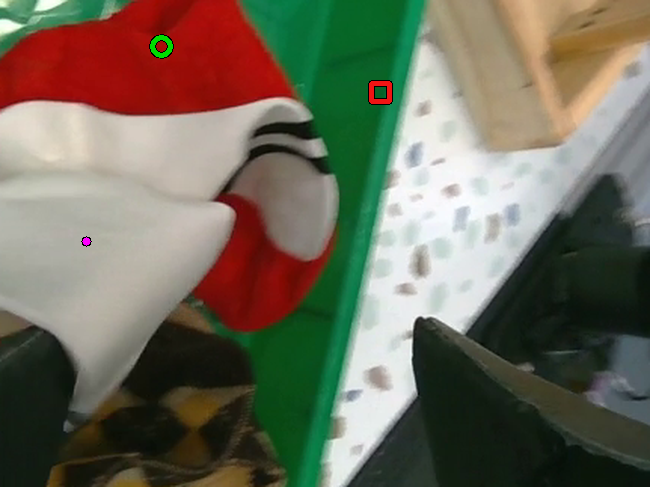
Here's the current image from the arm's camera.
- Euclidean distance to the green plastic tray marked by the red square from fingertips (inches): 6.0
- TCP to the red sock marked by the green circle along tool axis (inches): 5.2
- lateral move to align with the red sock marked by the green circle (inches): left 1.5
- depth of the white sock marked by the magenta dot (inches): 6.4
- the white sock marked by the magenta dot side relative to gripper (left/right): left
